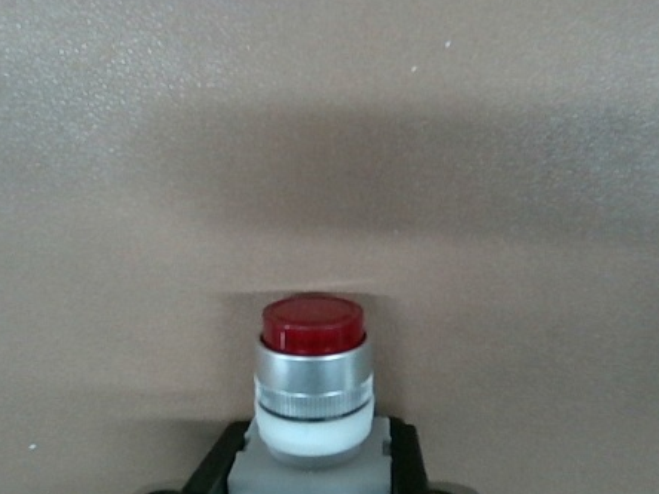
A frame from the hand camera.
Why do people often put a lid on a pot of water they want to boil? To trap heat so it boils faster
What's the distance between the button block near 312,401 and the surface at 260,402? 1.4 cm
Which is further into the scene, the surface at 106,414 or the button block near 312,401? the surface at 106,414
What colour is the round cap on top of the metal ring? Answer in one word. Red
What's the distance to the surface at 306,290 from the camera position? 14.8 cm
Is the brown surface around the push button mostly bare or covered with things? It is mostly bare, with just a few tiny pale specks on it.
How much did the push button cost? I can't tell what the push button cost from a photo.
